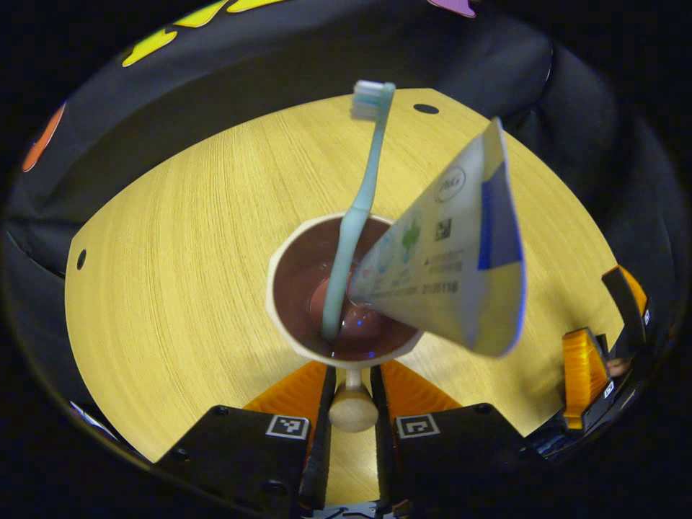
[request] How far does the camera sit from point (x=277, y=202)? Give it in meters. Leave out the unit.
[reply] 0.254
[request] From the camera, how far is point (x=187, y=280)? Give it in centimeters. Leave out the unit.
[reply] 23.0
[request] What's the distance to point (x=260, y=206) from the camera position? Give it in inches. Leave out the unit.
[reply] 10.0
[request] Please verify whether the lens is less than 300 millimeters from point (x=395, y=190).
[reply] Yes
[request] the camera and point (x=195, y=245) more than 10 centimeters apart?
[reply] Yes
